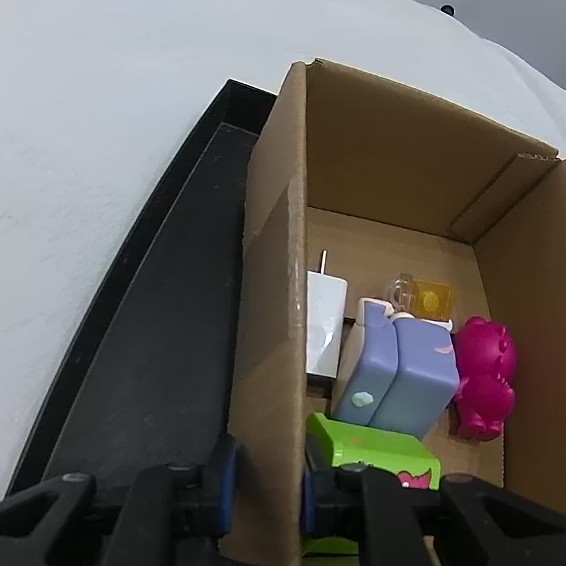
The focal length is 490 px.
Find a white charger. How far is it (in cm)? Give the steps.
Location: (325, 319)
Opposite edges: (325, 392), (327, 275)
Span in the image = √((327 - 325)² + (392 - 275)²) = 117 px
Physical span ≈ 5.4 cm
Distance from the camera = focal length · physical span / span in the image = 490 · 5.4 / 117 = 22.6 cm
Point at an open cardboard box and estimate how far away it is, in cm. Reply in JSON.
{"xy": [403, 169], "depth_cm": 23.9}
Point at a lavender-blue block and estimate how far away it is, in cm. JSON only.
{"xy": [405, 372], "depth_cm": 19.2}
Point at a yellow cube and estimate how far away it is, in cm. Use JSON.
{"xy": [433, 303], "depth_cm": 23.7}
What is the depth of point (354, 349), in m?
0.207
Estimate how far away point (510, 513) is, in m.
0.080
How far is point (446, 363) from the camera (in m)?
0.198
